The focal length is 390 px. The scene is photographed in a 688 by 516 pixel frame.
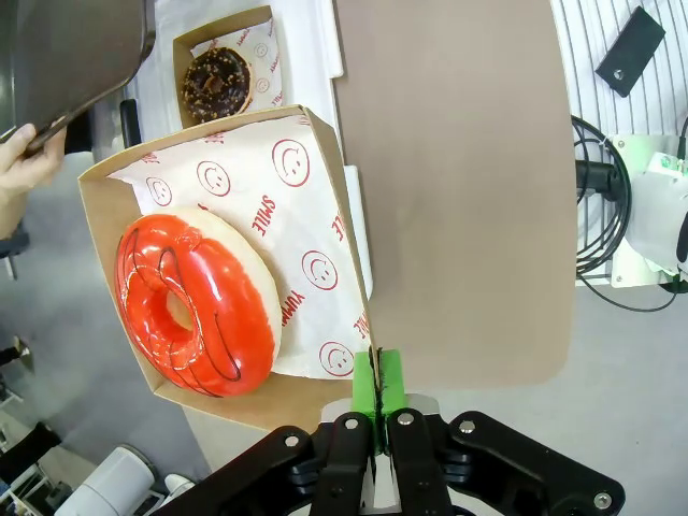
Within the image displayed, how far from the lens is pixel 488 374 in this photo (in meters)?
0.468

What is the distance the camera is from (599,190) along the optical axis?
1.514 ft

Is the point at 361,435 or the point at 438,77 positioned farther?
the point at 438,77

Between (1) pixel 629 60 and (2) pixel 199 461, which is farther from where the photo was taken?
(2) pixel 199 461

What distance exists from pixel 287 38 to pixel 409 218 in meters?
0.245

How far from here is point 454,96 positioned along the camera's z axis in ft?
1.243

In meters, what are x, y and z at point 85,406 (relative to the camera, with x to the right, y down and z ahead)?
(-1.509, 0.847, 1.904)

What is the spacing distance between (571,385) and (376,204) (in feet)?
3.130

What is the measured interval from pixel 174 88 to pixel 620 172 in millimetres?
613

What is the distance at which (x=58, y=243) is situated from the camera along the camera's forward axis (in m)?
1.576

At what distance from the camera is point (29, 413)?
210.0 centimetres

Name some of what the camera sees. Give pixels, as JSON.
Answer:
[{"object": "red-glazed donut", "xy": [195, 305]}, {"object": "cardboard box", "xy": [290, 403]}]

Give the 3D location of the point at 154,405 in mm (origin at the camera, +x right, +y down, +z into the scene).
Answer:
(-950, 729, 1800)

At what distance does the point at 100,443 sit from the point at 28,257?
124.0 centimetres

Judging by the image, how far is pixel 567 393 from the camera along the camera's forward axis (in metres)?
0.985

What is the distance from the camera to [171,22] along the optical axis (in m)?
0.383

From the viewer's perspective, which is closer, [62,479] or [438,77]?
[438,77]

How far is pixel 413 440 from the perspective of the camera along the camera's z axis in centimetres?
9.3
